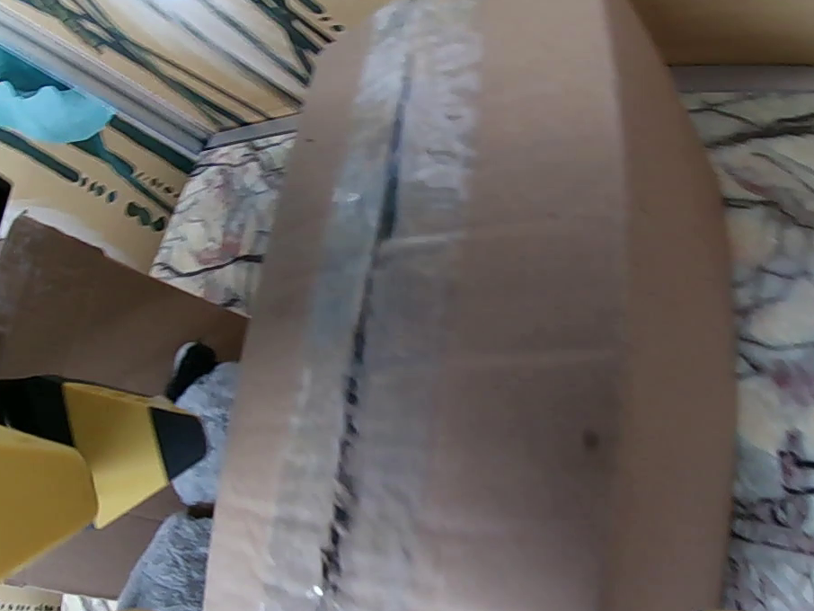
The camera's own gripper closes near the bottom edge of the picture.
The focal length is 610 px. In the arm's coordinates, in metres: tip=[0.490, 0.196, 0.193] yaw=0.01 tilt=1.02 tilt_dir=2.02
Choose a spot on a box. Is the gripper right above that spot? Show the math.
Box: at (472, 517)
Going straight down, the gripper lands at: (509, 599)
Error right in the picture ≈ -0.009 m
Error up in the picture ≈ 0.017 m
Picture right, in the arm's axes = (cos(yaw), sin(yaw)) = (cos(0.01), sin(0.01)) = (1.000, 0.010)
Picture up, in the arm's axes = (-sin(yaw), cos(yaw)) = (-0.010, 1.000)
Move = error right × picture right + error up × picture up = -0.009 × (1.000, 0.010) + 0.017 × (-0.010, 1.000) = (-0.009, 0.017) m
Target = tip + move = (0.490, 0.196) + (-0.009, 0.017) = (0.481, 0.213) m
Distance to move = √((-0.009)² + 0.017²) = 0.019 m
Lined up (within 0.02 m)? 0.019 < 0.02, so yes
